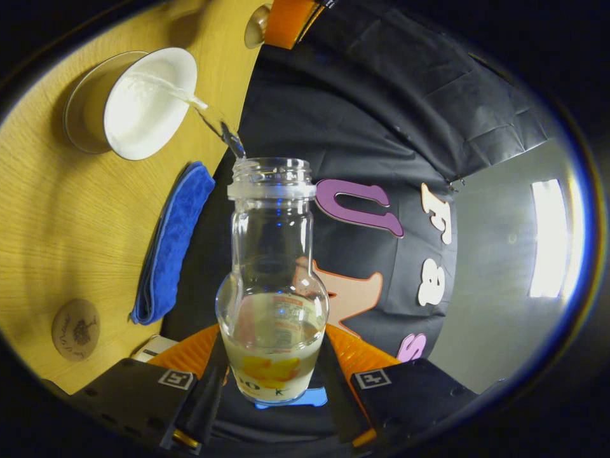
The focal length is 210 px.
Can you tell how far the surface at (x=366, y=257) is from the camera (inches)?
roughly 25in
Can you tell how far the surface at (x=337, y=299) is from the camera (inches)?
roughly 22in
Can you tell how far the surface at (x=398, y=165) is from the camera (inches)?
roughly 35in
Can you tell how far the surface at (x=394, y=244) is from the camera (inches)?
roughly 28in
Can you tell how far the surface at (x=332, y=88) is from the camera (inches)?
roughly 28in
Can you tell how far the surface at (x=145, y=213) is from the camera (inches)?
roughly 9in
